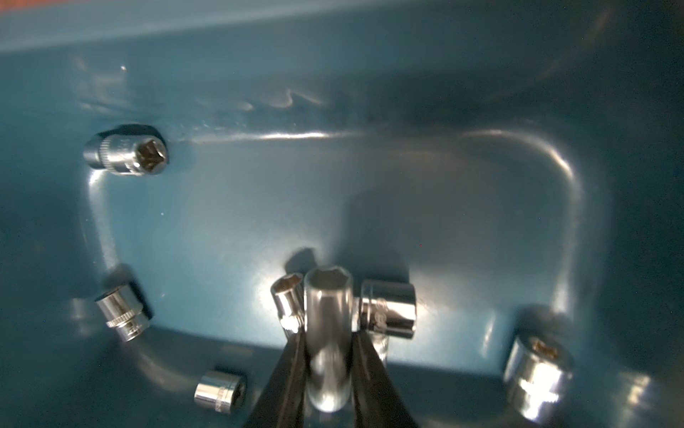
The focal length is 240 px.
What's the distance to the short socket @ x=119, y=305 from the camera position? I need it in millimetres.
129 millimetres
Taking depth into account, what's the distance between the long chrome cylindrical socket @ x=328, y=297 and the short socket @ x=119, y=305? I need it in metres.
0.128 metres
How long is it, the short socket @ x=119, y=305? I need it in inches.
1.1 inches
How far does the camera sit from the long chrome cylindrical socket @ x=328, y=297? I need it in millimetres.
75 millimetres
